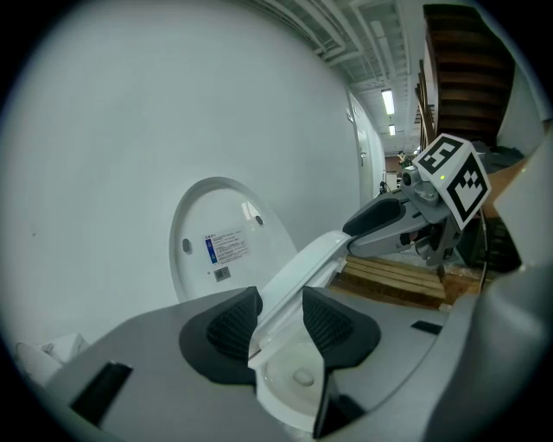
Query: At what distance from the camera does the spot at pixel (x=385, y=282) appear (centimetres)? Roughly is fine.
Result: The camera is separated from the spot at pixel (x=385, y=282) by 76 cm.
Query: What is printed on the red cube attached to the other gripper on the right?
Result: The cube is not red; it is white with black square marker patterns printed on it.
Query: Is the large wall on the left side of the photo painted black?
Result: No, it is pale.
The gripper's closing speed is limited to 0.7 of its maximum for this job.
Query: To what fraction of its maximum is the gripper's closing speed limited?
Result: The closing speed is limited to 0.7 of its maximum.
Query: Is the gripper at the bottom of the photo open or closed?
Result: The gripper is open, with a gap between its two fingers.
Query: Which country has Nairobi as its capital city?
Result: Nairobi is the capital city of Kenya.
